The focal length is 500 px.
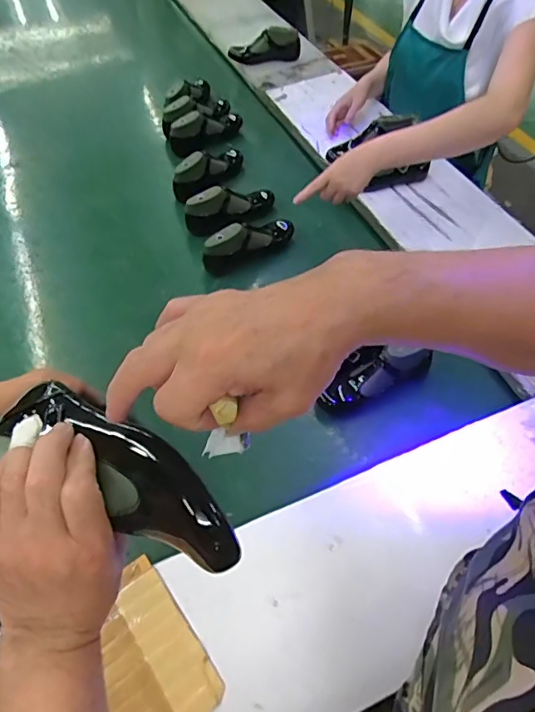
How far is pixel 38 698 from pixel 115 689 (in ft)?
1.16

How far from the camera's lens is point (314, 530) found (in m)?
0.68

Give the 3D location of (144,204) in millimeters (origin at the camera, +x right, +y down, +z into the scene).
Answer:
(-297, -365, 1209)

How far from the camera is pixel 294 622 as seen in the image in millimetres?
620

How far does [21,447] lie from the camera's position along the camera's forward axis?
1.093 feet

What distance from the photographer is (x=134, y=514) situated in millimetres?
336

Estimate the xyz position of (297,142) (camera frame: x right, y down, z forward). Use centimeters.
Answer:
(7.8, -54.9, 129.0)

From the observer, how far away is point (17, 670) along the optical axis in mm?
310

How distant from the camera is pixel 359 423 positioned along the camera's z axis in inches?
32.77

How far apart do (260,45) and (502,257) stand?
147.0cm

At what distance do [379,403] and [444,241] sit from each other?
38.8 cm

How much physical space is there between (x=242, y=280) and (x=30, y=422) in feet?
2.51

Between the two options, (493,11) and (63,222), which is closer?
(493,11)

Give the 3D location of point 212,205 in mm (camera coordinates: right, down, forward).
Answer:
(-118, -323, 1077)

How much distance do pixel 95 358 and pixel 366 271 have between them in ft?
2.53

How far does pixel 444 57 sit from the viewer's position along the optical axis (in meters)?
1.05

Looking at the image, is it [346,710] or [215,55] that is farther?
[215,55]

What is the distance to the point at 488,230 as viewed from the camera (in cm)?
101.9

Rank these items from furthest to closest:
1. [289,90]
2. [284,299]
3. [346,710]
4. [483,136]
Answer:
[289,90]
[483,136]
[346,710]
[284,299]

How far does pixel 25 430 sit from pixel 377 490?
0.50m

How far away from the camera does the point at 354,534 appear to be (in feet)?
2.24

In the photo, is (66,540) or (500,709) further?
(66,540)

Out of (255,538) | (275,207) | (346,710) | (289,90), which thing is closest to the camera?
(346,710)
